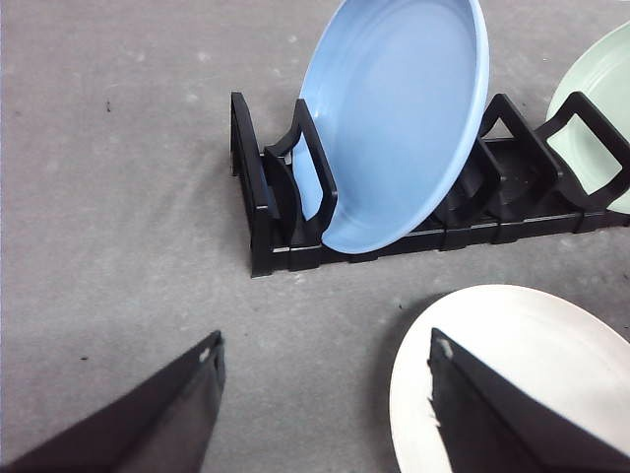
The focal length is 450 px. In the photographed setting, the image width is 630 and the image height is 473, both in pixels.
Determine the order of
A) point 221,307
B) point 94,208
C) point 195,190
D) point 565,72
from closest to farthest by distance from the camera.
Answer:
point 221,307, point 94,208, point 195,190, point 565,72

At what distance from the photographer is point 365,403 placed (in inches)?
11.58

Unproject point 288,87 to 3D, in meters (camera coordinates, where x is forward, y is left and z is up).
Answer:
(0.488, 0.042, 0.162)

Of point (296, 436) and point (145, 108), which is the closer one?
point (296, 436)

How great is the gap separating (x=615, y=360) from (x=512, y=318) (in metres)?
0.077

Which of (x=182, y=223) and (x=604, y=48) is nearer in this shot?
(x=182, y=223)

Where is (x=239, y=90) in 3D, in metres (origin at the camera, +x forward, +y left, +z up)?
(0.471, 0.092, 0.153)

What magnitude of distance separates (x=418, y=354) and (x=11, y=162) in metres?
0.354

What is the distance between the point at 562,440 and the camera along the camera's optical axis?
0.075 metres

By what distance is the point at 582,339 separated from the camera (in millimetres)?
335

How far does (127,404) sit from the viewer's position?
0.085 metres

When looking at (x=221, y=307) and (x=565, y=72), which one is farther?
(x=565, y=72)

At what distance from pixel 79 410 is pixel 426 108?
0.281 meters

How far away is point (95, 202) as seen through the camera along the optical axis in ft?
1.162

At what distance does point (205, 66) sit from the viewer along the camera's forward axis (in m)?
0.485

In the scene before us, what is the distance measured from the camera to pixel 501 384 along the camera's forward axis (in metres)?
0.094

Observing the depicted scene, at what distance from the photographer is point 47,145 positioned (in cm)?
38.2

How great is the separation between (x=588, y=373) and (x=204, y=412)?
1.045ft

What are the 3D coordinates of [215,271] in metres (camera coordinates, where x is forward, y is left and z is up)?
(0.334, 0.084, -0.027)

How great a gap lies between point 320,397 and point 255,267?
103 mm

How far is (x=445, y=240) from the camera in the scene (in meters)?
0.373

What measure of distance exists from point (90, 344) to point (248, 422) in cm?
11.3

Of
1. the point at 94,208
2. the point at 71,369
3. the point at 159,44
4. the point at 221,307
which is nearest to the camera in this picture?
the point at 71,369
